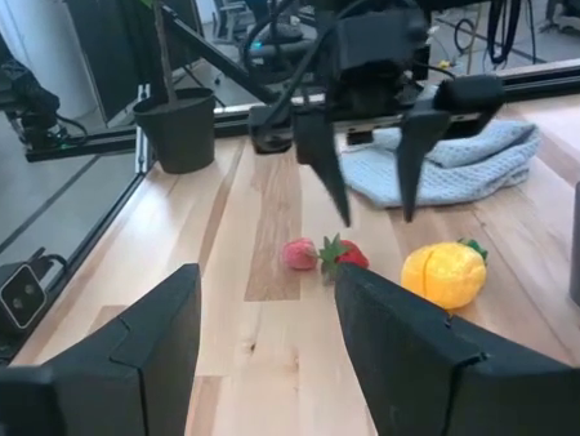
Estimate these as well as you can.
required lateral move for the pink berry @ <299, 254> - Right.
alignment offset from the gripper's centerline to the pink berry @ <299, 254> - Right by 1.9 in; down by 4.3 in.
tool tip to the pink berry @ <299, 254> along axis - 8.9 in.
